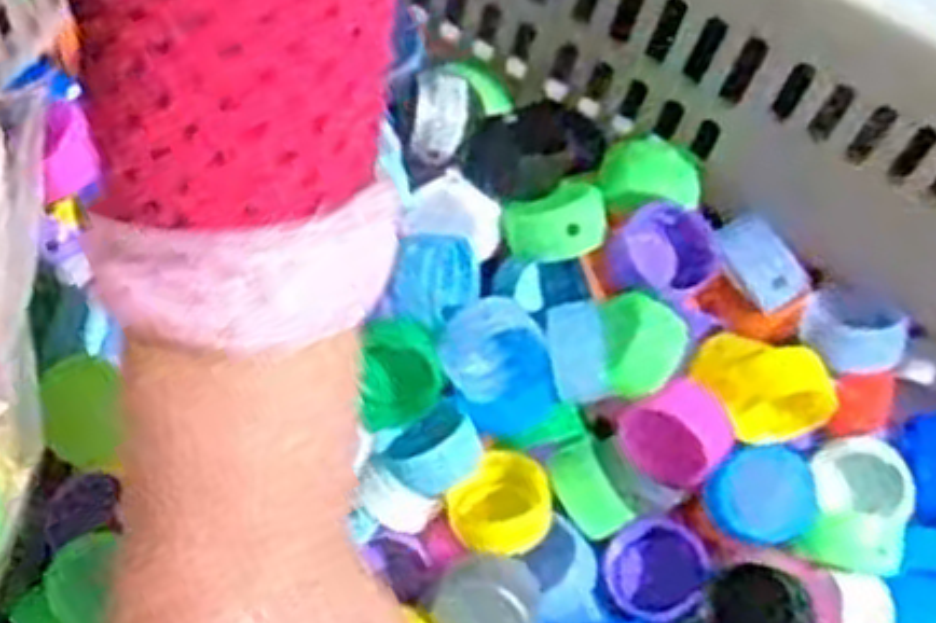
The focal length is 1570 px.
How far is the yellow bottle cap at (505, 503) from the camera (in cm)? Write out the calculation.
Edges: (444, 503), (552, 503)
Real size ≈ 3.5 cm
Size in pixels = 552 - 444 = 108 px
Distance from the camera = focal length · real size / size in pixels = 1570 · 3.5 / 108 = 50.9 cm
